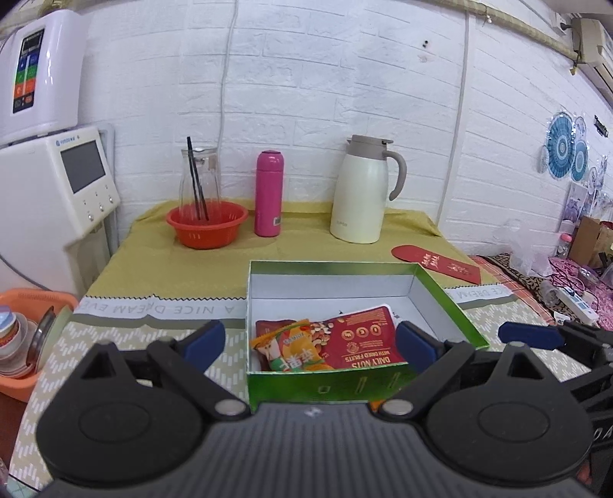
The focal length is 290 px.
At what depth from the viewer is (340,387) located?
0.846ft

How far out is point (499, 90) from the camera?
2.305ft

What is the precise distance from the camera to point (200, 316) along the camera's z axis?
1.267 ft

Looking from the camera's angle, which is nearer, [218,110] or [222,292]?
[222,292]

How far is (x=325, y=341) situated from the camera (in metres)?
0.33

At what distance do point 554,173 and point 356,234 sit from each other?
3.467ft

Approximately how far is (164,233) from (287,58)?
0.52 metres

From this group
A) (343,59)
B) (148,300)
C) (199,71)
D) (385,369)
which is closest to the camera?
(385,369)

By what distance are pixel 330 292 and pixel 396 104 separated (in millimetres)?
557

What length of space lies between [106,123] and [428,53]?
89.2 centimetres

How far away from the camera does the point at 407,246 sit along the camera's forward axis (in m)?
0.71

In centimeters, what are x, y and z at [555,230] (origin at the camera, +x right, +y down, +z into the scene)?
(122.3, -12.1, 106.7)

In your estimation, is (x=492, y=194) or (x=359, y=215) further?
(x=492, y=194)

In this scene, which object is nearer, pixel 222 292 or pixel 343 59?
pixel 222 292

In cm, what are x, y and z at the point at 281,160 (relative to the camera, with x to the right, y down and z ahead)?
(-7.7, -21.1, 61.5)

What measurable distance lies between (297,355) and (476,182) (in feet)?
2.84

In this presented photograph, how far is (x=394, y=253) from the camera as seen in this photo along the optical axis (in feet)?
2.19

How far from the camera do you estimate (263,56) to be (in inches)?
22.00

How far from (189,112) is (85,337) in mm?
544

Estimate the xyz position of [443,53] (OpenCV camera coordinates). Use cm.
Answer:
(37.9, -59.4, 62.5)

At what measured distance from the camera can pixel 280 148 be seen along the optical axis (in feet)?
2.23

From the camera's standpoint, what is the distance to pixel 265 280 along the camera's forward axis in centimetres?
42.8

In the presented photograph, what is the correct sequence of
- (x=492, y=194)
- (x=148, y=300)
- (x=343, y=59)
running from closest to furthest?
(x=148, y=300)
(x=343, y=59)
(x=492, y=194)
